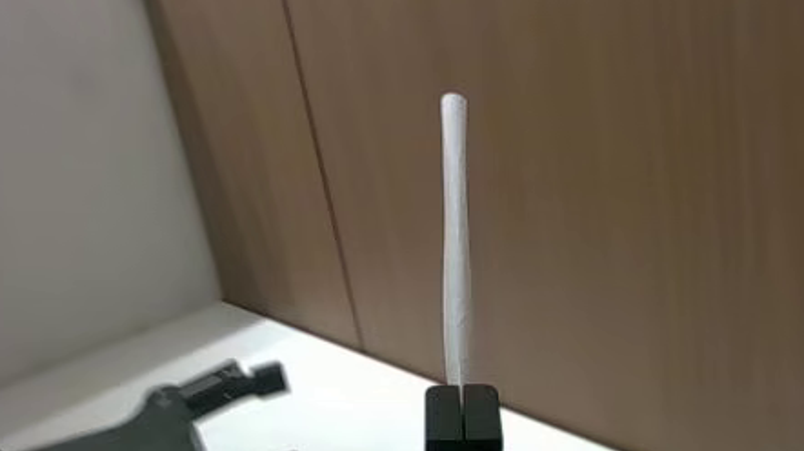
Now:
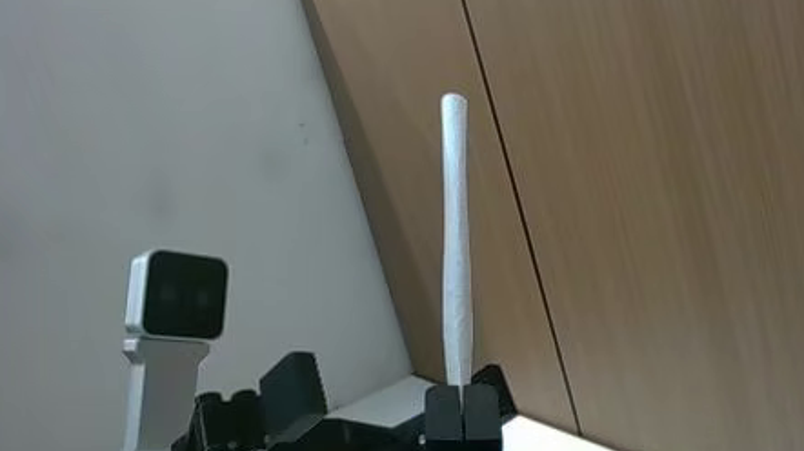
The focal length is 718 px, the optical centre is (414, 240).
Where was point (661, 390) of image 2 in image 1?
[426, 309]
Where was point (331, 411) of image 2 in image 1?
[137, 334]
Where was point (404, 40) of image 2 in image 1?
out of view
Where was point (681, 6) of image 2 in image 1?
out of view
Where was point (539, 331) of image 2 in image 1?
[331, 257]
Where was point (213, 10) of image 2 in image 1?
out of view
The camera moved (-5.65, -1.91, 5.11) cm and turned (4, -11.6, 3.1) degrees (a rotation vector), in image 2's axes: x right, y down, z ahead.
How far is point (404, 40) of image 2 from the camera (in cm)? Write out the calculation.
Match in image 1: out of view, so can't triangulate
Estimated depth ≈ 77.4 cm
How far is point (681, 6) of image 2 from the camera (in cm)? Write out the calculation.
Match in image 1: out of view, so can't triangulate
Estimated depth ≈ 45.6 cm
